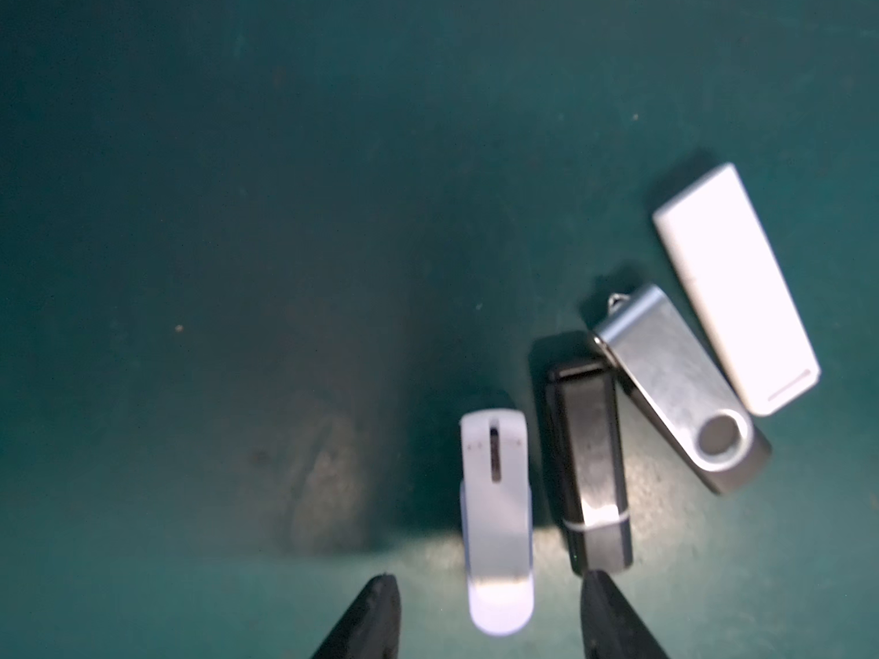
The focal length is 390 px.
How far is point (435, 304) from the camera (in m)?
0.09
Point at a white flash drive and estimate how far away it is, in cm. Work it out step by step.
Position in the image: (709, 229)
Opposite edges: (690, 186), (788, 402)
Span in the image = sqrt((788 - 690)^2 + (402 - 186)^2) = 237 px
Actual span: about 5.7 cm
Depth = focal length * actual span / span in the image = 390 * 5.7 / 237 = 9.4 cm
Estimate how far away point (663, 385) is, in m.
0.09
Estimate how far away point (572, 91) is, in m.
0.08
